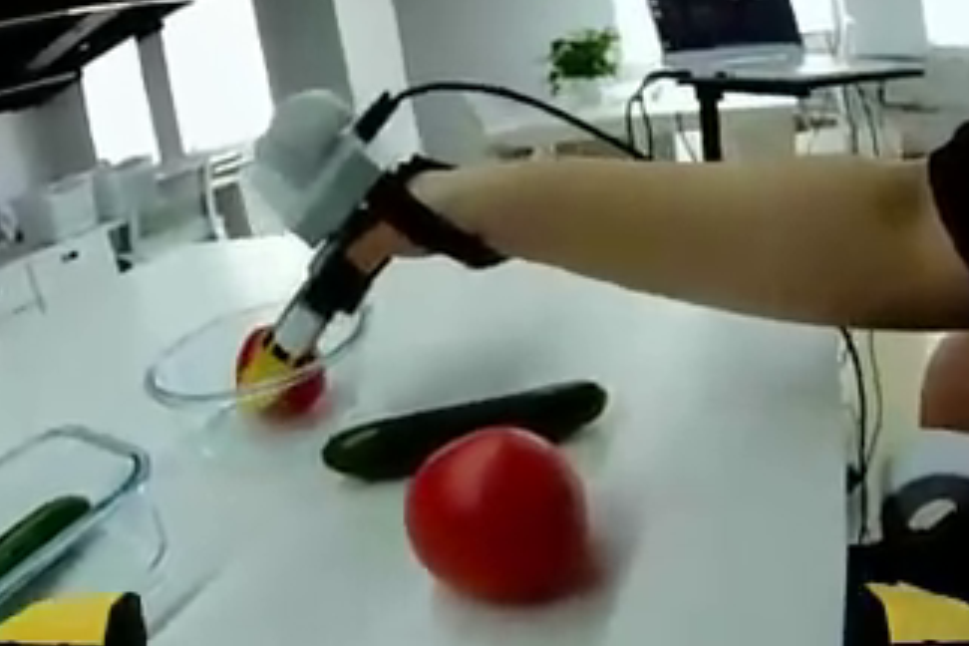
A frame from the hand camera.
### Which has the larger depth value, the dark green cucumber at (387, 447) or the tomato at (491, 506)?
The dark green cucumber

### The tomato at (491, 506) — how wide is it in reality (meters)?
0.070 m

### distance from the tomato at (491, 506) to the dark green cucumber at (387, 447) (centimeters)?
13.2 cm

